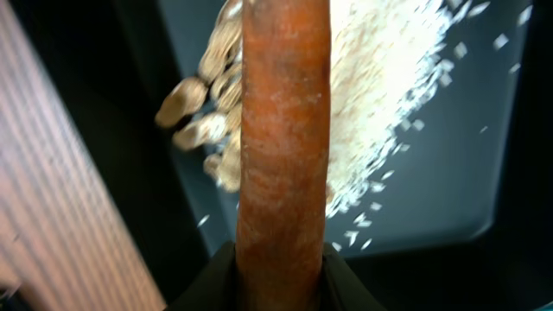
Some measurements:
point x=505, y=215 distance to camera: 5.8 inches
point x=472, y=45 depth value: 4.7 inches
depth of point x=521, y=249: 5.7 inches
